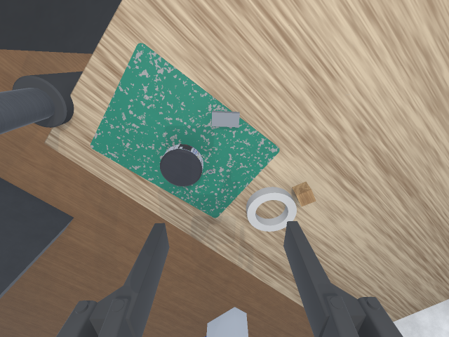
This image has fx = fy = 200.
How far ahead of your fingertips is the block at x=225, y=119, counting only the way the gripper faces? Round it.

28 cm along the approach axis.

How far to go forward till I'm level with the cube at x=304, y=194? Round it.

Close to 27 cm.

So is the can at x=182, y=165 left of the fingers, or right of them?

Looks like left.

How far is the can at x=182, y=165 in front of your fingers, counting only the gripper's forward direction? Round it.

Approx. 26 cm.

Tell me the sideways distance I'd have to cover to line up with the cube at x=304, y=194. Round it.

From here, 17 cm right.

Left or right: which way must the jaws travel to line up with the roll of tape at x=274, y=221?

Should be right.

